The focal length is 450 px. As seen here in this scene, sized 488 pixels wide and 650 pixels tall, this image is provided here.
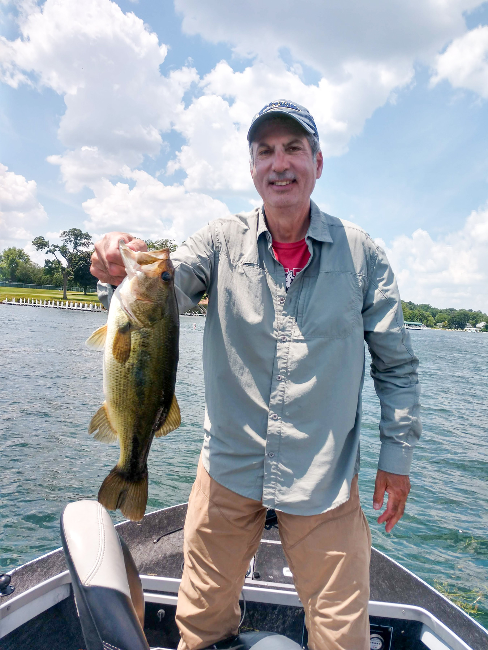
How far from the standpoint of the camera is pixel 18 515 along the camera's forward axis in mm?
8695

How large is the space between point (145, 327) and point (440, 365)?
1537 inches

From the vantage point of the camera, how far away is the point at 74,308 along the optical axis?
75438 mm

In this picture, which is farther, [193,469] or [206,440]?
[193,469]

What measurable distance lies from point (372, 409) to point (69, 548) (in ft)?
59.3

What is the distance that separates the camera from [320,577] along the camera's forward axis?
8.42ft

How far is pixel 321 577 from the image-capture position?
2.56 m

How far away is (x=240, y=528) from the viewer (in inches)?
107

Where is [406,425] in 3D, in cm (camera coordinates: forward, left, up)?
(283, -103, -64)

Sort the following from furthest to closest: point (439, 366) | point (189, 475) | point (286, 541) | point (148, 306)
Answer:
point (439, 366), point (189, 475), point (286, 541), point (148, 306)

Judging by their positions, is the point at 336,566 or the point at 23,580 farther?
the point at 23,580

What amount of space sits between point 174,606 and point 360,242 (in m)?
2.93

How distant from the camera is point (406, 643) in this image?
10.7 ft

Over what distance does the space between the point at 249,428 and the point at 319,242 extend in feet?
3.98

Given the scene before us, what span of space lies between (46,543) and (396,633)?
21.1 feet

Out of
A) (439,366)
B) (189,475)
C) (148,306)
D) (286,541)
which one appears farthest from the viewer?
(439,366)

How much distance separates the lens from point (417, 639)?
10.6 feet

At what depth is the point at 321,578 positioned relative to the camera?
2.56 m

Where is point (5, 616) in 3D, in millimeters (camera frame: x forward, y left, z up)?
(2758, 1477, -1804)

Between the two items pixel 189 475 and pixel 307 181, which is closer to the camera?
pixel 307 181

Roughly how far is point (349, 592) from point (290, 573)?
52.6 inches

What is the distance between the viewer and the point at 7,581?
2943 millimetres

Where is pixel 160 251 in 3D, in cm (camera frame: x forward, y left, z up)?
(226, 42, 37)
